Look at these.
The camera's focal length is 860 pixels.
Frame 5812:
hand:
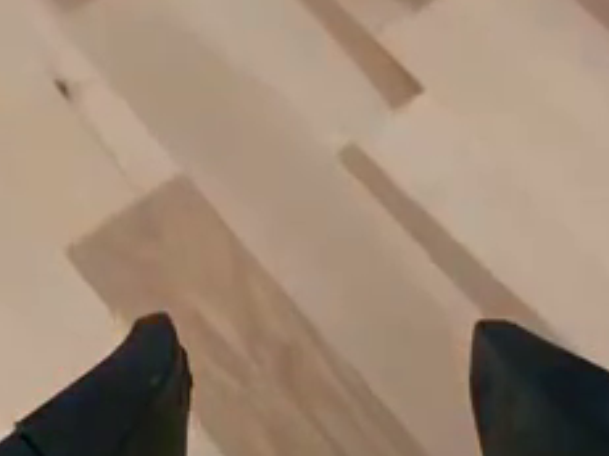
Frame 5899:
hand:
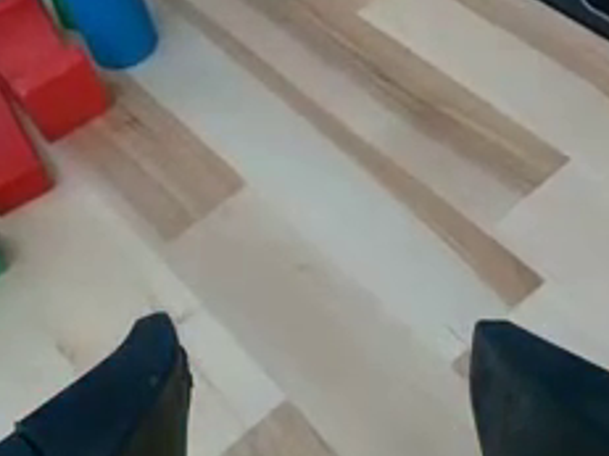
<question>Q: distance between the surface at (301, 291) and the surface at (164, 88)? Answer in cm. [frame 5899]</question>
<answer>11.3</answer>
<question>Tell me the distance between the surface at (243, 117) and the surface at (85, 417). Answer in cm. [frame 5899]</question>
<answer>26.3</answer>
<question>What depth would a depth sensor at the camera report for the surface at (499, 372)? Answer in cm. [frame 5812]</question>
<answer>9.7</answer>
